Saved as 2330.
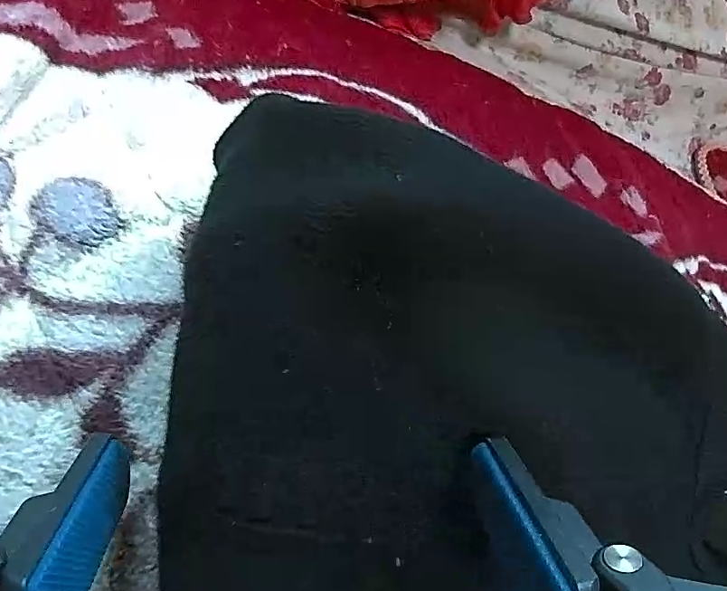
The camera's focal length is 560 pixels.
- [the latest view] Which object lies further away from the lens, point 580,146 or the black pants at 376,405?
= point 580,146
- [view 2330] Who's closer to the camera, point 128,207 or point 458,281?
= point 458,281
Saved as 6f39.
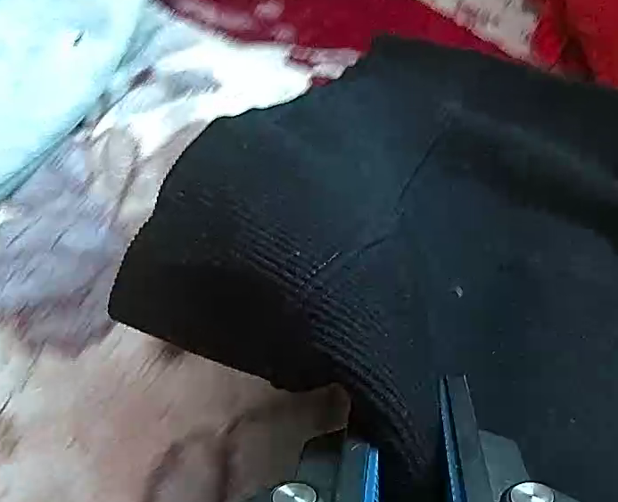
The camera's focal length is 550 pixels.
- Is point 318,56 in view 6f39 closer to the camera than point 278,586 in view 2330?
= No
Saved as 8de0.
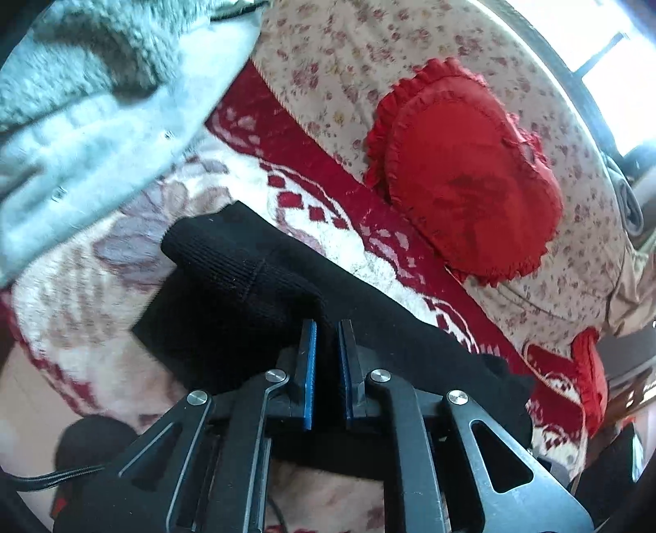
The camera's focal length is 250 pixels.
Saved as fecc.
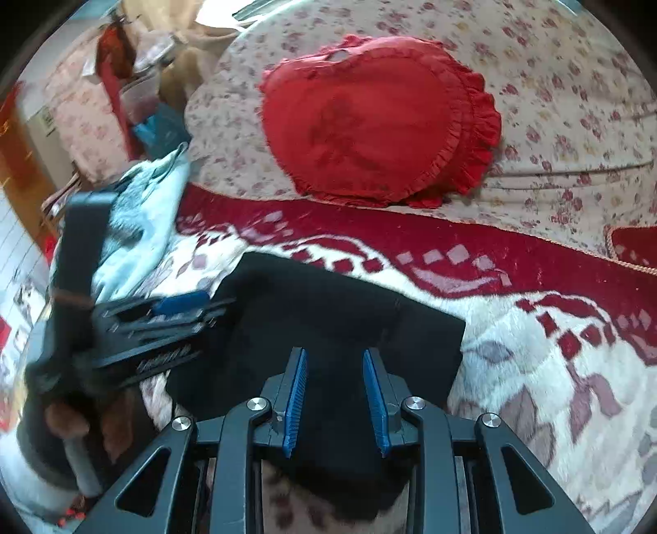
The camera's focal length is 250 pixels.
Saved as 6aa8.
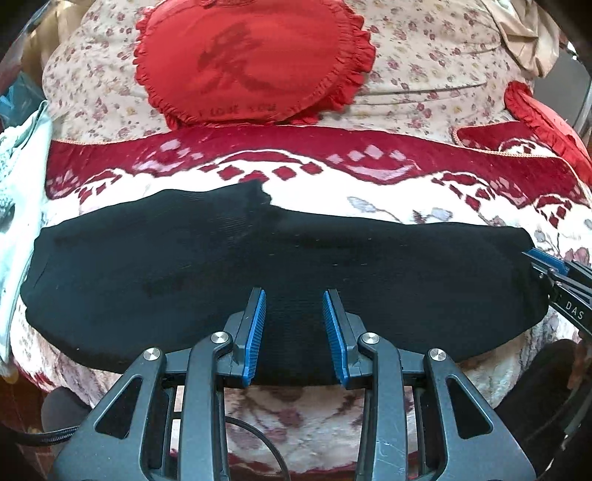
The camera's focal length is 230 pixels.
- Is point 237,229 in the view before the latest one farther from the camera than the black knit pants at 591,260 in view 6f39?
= Yes
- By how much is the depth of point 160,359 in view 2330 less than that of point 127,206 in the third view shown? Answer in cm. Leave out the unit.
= 2.8
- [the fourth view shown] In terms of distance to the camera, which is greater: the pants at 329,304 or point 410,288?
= point 410,288
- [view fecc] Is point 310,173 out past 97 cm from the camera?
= No
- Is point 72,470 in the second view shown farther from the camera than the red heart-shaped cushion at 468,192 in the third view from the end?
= No
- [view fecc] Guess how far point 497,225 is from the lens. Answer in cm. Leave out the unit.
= 31.6
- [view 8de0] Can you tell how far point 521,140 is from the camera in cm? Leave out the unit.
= 27.7
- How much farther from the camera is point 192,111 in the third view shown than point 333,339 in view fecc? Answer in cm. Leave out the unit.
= 3.8
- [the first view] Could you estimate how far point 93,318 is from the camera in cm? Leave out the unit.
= 13.4
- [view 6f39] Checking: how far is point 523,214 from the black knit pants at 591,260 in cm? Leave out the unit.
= 3.3
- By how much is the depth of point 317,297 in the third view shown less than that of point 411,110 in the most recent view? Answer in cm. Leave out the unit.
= 26.5
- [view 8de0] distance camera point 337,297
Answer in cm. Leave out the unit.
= 16.8
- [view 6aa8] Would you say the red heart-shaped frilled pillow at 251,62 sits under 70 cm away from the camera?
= Yes
